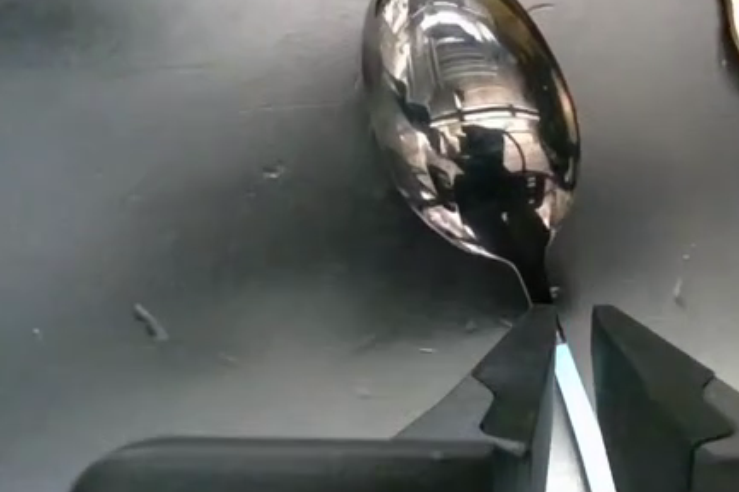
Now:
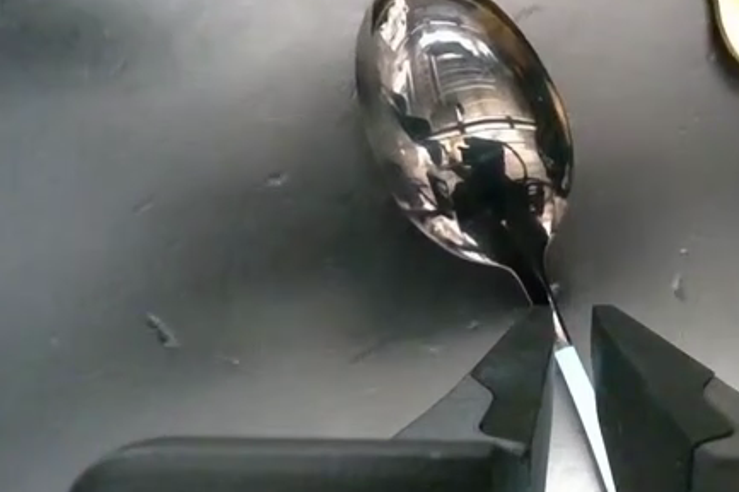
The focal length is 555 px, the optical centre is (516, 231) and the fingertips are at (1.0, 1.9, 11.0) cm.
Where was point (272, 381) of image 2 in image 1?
[266, 382]
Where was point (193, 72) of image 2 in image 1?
[188, 57]
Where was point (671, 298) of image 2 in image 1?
[672, 304]
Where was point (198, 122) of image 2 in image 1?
[192, 110]
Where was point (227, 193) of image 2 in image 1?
[221, 185]
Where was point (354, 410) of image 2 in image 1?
[350, 415]
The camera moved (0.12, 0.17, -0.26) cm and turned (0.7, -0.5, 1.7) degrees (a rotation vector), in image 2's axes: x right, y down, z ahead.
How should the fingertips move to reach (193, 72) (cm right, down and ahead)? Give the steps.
In image 1: (188, 57)
Lens distortion: small
Corrected for the turn = (188, 57) rotated by (-0.7, 0.5, -1.7) degrees = (191, 75)
Disparity in y = 75 - 72 = 3 px, too small to triangulate
Depth: about 9.5 cm
Right of the camera = (x - centre x) * depth / focal length = (193 - 516) * 9.5 / 555 = -5.5 cm
Down from the camera = (y - centre y) * depth / focal length = (72 - 231) * 9.5 / 555 = -2.7 cm
From the fingertips = (right, down, depth) - fingertips = (-5.5, -2.7, 9.5) - (1.0, 1.9, 11.0) = (-6.5, -4.6, -1.5) cm
If I closed now, would that point be between the fingertips? no
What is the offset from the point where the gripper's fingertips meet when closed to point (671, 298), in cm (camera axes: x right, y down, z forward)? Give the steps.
In image 1: (672, 304)
Lens distortion: small, but there's too little parallax to triangulate reliably
Depth: about 12.3 cm
Right of the camera = (x - centre x) * depth / focal length = (671 - 516) * 12.3 / 555 = 3.4 cm
Down from the camera = (y - centre y) * depth / focal length = (298 - 231) * 12.3 / 555 = 1.5 cm
From the fingertips = (right, down, depth) - fingertips = (3.4, 1.5, 12.3) - (1.0, 1.9, 11.0) = (2.4, -0.4, 1.3) cm
If I closed now, would that point be between the fingertips? maybe
